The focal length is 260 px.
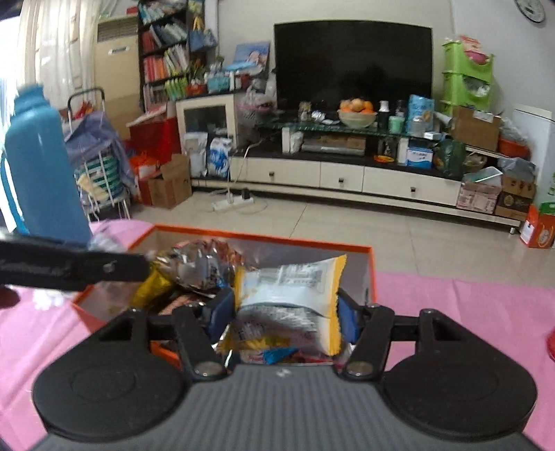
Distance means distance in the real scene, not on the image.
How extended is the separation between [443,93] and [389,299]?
5.678ft

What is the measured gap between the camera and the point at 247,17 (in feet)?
5.086

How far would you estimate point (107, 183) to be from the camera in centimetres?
118.1

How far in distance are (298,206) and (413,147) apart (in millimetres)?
731

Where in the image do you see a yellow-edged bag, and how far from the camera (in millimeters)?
[295, 294], 127 millimeters

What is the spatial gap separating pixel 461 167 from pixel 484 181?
0.558ft

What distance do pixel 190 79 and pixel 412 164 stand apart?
5.309 feet

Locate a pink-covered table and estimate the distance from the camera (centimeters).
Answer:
(451,302), 30.7 centimeters

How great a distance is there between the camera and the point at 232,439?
0.113 feet

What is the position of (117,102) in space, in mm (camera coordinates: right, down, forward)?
(-1438, -1098, 1667)

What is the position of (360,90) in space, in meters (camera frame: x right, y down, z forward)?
(0.445, -0.832, 1.332)

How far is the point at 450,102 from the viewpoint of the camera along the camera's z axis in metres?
1.239

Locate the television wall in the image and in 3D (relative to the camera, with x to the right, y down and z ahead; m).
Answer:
[352,58], at (0.394, -1.023, 1.258)

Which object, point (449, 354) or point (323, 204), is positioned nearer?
point (449, 354)

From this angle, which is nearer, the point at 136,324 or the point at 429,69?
the point at 136,324

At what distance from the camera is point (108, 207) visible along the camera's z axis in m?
1.253

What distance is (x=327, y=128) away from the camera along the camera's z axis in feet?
4.433

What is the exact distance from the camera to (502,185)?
104.7 centimetres

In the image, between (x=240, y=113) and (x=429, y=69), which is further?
(x=240, y=113)

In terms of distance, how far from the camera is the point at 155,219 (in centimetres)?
141.3
